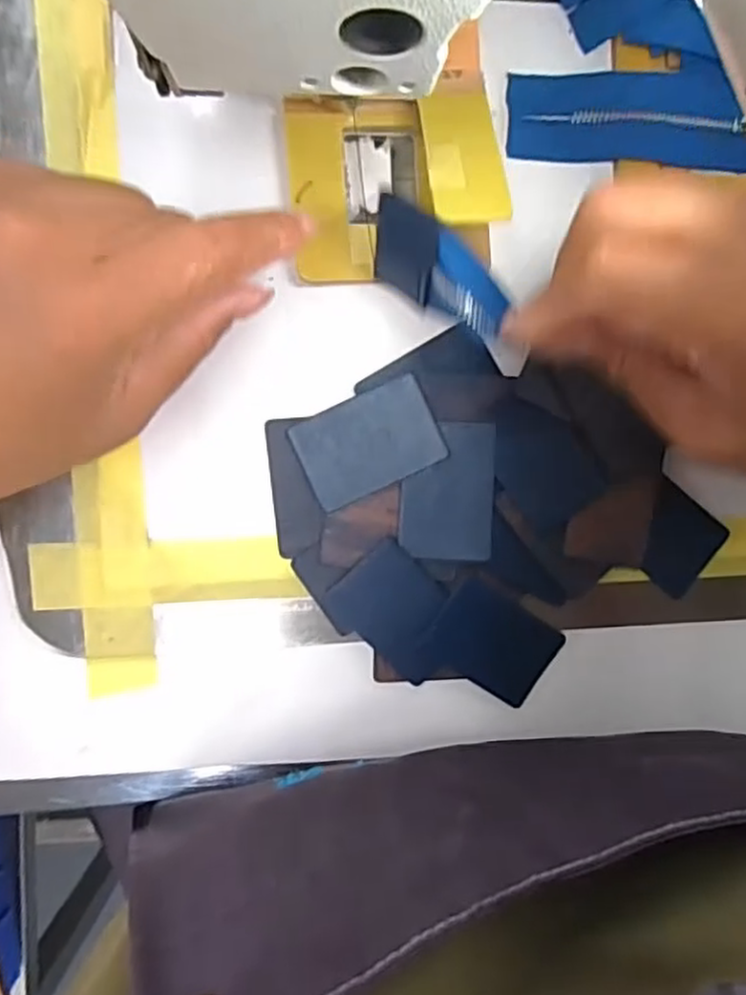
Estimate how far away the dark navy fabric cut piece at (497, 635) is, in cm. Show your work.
Edges: (445, 610), (545, 672)
Physical size ≈ 4.5 cm
Apparent size = √((545 - 445)² + (672 - 610)²) = 118 px
Focal length ≈ 710 px
Distance = focal length × physical size / apparent size = 710 × 4.5 / 118 = 27.1 cm
